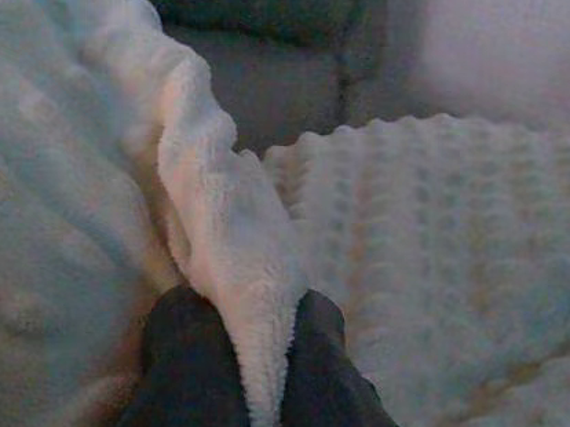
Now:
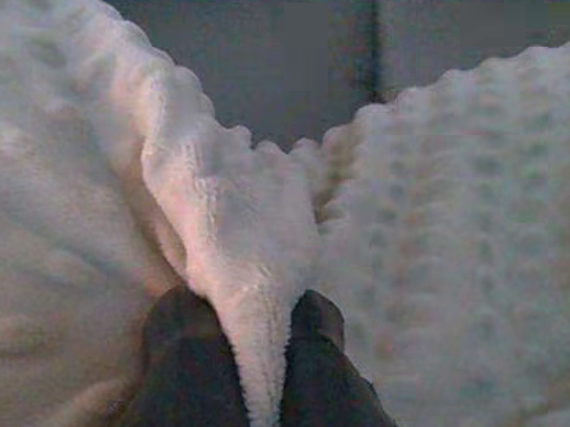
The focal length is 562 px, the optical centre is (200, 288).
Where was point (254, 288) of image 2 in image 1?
moved
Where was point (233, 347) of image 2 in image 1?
moved
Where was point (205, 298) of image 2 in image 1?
moved
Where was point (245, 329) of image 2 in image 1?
moved
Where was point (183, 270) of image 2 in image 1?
moved
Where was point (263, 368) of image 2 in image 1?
moved
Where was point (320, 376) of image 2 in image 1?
on the gripper
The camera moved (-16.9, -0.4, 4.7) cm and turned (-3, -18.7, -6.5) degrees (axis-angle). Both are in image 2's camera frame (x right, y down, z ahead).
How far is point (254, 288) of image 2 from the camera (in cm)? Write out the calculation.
Same point in image 1: it moved, so can't triangulate
Estimated depth ≈ 7.5 cm
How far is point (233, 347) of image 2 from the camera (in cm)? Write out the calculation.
Same point in image 1: it moved, so can't triangulate
Estimated depth ≈ 7.2 cm
